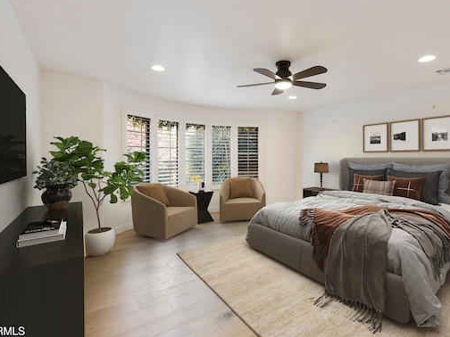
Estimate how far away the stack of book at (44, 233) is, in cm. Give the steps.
Edge pixels: (18, 236), (66, 228)
Physical span ≈ 30.3 cm
Apparent span = √((66 − 18)² + (236 − 228)²) = 49 px
Focal length ≈ 240 px
Depth = focal length × physical span ÷ apparent span = 240 × 30.3 ÷ 49 = 148.4 cm
